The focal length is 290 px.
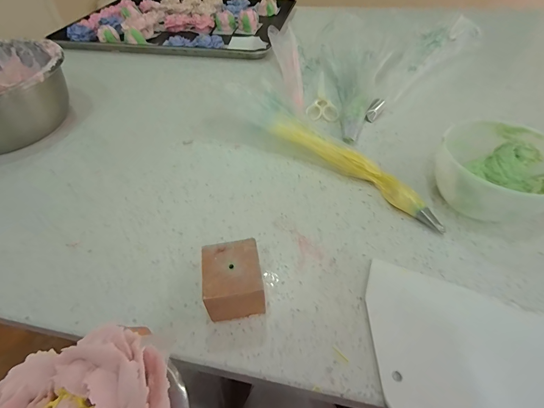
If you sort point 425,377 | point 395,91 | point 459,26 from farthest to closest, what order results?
point 459,26
point 395,91
point 425,377

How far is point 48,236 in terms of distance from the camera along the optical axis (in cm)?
33.0

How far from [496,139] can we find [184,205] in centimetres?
38.7

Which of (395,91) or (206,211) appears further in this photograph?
(395,91)

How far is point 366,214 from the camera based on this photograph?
1.131 feet

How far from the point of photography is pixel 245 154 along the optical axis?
42.2 cm

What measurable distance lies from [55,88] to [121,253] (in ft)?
1.049

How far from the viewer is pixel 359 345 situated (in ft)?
0.825

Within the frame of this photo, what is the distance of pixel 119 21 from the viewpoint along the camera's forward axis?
748 mm

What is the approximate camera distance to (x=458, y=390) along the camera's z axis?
0.223 m

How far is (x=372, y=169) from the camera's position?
0.366 meters

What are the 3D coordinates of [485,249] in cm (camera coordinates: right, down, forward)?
(22.1, 4.7, 31.4)

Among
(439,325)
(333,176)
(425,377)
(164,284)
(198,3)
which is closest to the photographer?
(425,377)

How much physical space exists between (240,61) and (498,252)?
574 millimetres

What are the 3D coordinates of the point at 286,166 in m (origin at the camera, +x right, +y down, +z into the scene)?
(0.019, -0.053, 0.404)

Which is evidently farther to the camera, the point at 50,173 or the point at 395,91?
the point at 395,91

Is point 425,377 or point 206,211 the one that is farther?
point 206,211

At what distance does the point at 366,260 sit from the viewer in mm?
305

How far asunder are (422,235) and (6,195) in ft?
1.787

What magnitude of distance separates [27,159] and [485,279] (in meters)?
0.620

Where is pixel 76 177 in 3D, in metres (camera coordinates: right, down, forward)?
(-0.278, -0.038, 0.394)

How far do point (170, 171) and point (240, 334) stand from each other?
0.793ft

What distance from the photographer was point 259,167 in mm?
402
